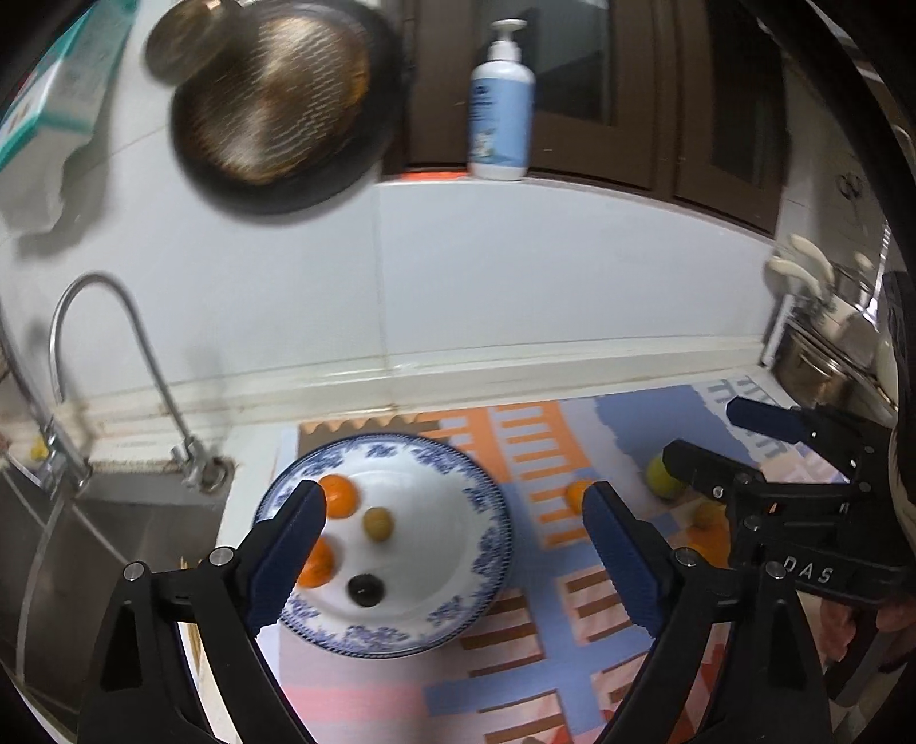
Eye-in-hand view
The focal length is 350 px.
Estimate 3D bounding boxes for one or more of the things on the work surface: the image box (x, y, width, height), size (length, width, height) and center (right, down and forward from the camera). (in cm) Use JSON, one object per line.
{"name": "green fruit", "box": [362, 507, 32, 36], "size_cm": [2.2, 2.1, 2.2], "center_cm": [-6.3, 12.4, 25.3]}

